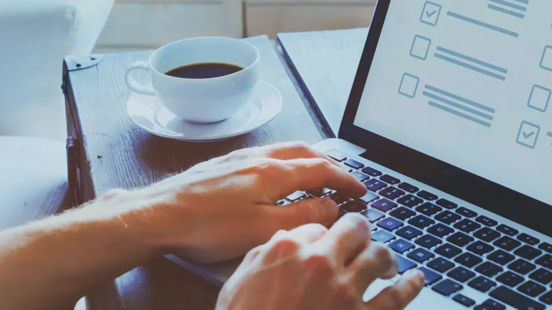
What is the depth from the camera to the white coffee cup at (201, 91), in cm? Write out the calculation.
Edges: (125, 79), (258, 79)
Actual span across the line of sight ≈ 14.8 cm
Span in pixels = 258 - 125 = 133 px
Focal length ≈ 790 px
Depth = focal length · actual span / span in pixels = 790 · 14.8 / 133 = 87.9 cm
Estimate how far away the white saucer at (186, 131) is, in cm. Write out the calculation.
Edges: (128, 117), (282, 104)
Actual span across the line of sight ≈ 17.8 cm
Span in pixels = √((282 - 128)² + (117 - 104)²) = 155 px
Depth = focal length · actual span / span in pixels = 790 · 17.8 / 155 = 90.7 cm
